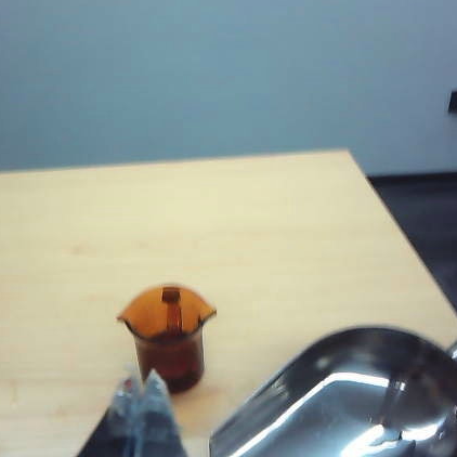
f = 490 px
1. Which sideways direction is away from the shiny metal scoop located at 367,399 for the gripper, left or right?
left
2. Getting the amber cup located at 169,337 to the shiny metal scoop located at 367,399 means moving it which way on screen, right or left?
right
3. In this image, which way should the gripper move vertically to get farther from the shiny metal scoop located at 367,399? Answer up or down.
up
